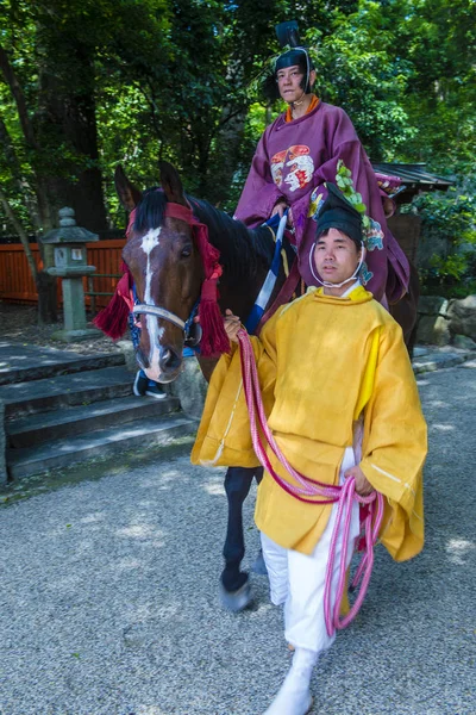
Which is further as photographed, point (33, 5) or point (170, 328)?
point (33, 5)

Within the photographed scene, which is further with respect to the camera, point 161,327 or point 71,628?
point 71,628

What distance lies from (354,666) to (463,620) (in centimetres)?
65

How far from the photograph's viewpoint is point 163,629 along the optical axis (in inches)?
102

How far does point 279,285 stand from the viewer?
276 cm

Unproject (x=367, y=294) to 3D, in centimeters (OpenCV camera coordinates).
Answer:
(47, -23, 212)

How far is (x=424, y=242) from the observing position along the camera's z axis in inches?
416

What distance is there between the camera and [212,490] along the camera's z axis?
14.0ft

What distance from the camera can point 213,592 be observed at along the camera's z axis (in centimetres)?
288

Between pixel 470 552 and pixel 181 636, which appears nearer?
pixel 181 636

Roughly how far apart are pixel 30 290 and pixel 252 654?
10581mm

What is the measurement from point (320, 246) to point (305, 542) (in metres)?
1.06

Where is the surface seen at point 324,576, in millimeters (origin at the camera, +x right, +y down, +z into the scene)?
(304, 770, 2033)

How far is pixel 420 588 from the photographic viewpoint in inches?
114

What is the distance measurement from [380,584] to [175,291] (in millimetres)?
1917

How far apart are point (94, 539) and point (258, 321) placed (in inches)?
72.6

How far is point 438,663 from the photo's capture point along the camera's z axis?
2322 millimetres

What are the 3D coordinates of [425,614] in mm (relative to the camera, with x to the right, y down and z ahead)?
(871, 1192, 2680)

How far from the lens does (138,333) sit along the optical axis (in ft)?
6.82

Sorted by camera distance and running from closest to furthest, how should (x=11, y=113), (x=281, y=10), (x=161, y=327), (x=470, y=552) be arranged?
(x=161, y=327), (x=470, y=552), (x=281, y=10), (x=11, y=113)

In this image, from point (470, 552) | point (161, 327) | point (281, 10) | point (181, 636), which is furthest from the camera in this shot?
point (281, 10)

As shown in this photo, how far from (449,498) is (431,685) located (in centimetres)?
201

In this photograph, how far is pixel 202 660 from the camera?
2371 mm
